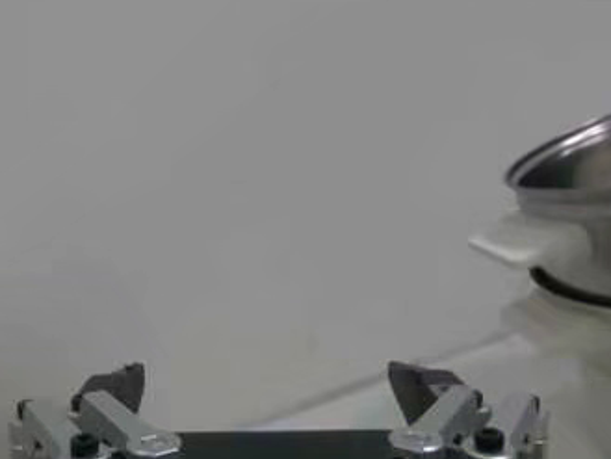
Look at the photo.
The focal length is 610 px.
Which of the spot at pixel (606, 190) or the spot at pixel (457, 370) is the shorter distance from the camera? The spot at pixel (606, 190).
Say how far the spot at pixel (606, 190) is from the spot at pixel (457, 370). Approximately 36.5 centimeters.
the spot at pixel (208, 279) vs the spot at pixel (546, 201), which is further away The spot at pixel (208, 279).
please estimate depth for the spot at pixel (587, 398) Approximately 44.5 centimeters.
What depth would a depth sensor at the camera report for the spot at pixel (197, 231)? Approximately 68.2 centimeters.
